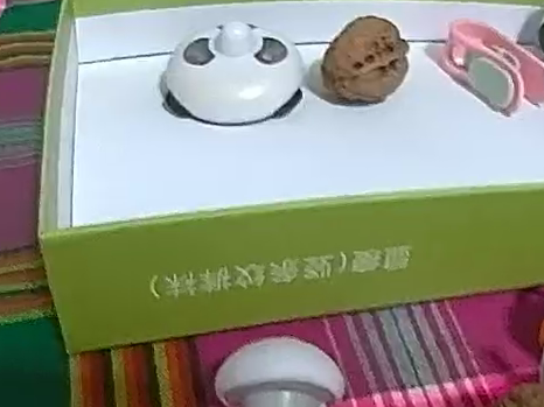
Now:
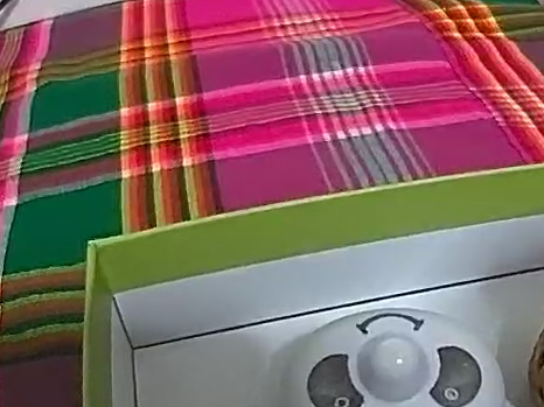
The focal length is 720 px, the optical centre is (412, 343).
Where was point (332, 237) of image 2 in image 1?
out of view
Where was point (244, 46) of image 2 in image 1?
out of view
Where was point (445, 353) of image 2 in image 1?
[267, 40]
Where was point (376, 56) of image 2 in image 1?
out of view
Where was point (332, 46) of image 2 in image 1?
out of view
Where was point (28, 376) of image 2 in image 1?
[6, 78]
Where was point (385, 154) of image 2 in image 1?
out of view
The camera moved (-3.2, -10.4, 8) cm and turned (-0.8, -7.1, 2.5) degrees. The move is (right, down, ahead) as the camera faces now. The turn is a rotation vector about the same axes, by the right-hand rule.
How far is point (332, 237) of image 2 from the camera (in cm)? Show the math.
In image 1: out of view, so can't triangulate
Depth by eye ~ 15.8 cm
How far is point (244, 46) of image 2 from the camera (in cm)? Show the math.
In image 1: out of view, so can't triangulate
Depth by eye ~ 26.7 cm
